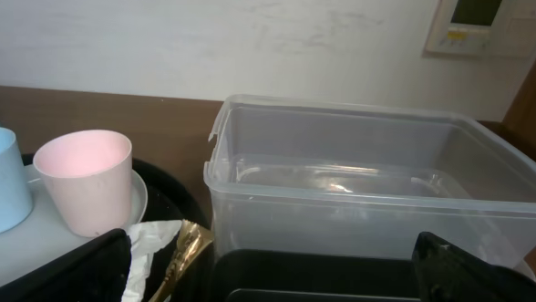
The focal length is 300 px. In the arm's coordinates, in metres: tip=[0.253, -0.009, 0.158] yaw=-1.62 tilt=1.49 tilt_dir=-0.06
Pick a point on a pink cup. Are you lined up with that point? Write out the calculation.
Pink cup: pixel (83, 161)
Going straight down, the gripper lands: below the picture
Error right in the picture ≈ -0.178 m
Error up in the picture ≈ 0.176 m
Picture right, in the arm's axes = (cos(yaw), sin(yaw)) = (cos(-1.62), sin(-1.62)) = (-0.049, -0.999)
Picture up, in the arm's axes = (-sin(yaw), cos(yaw)) = (0.999, -0.049)
Move = error right · picture right + error up · picture up = -0.178 · (-0.049, -0.999) + 0.176 · (0.999, -0.049) = (0.185, 0.169) m
Target = tip + move = (0.253, -0.009) + (0.185, 0.169) = (0.438, 0.160) m
Distance to move = √(0.185² + 0.169²) = 0.251 m
Lined up (within 0.02 m)? 0.251 ≥ 0.02, so no
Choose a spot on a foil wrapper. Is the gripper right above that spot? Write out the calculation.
Foil wrapper: pixel (196, 237)
Going straight down, the gripper lands: below the picture
Error right in the picture ≈ -0.051 m
Error up in the picture ≈ 0.110 m
Picture right, in the arm's axes = (cos(yaw), sin(yaw)) = (cos(-1.62), sin(-1.62)) = (-0.049, -0.999)
Picture up, in the arm's axes = (-sin(yaw), cos(yaw)) = (0.999, -0.049)
Move = error right · picture right + error up · picture up = -0.051 · (-0.049, -0.999) + 0.110 · (0.999, -0.049) = (0.112, 0.046) m
Target = tip + move = (0.253, -0.009) + (0.112, 0.046) = (0.365, 0.037) m
Distance to move = √(0.112² + 0.046²) = 0.121 m
Lined up (within 0.02 m)? 0.121 ≥ 0.02, so no
